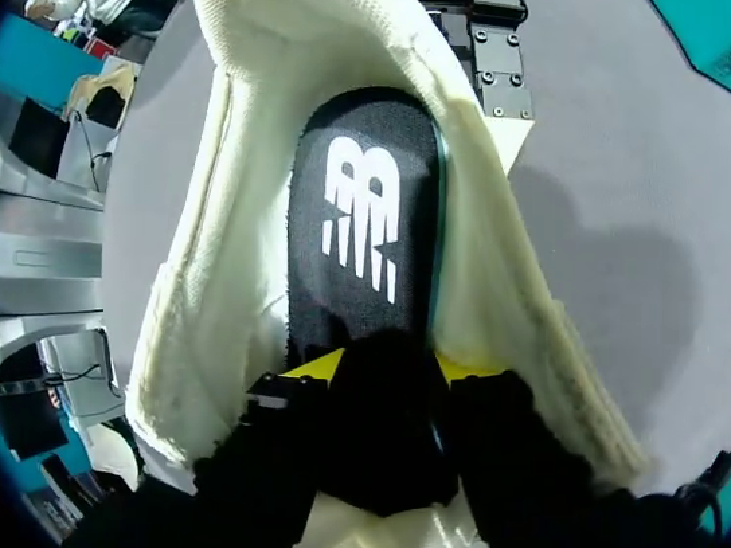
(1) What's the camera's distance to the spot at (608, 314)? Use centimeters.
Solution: Measured from the camera, the spot at (608, 314) is 10.5 centimeters away.
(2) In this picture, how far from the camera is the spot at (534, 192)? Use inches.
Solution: The spot at (534, 192) is at a depth of 4.6 inches.
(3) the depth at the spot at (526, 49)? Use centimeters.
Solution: The estimated depth of the spot at (526, 49) from the camera is 10.9 centimeters.
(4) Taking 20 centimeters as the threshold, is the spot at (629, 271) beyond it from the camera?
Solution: no
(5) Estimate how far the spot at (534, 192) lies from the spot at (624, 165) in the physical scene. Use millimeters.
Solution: In the real scene, the spot at (624, 165) and the spot at (534, 192) are separated by 64 millimeters, point to point.
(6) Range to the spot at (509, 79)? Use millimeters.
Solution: The camera is separated from the spot at (509, 79) by 80 millimeters.
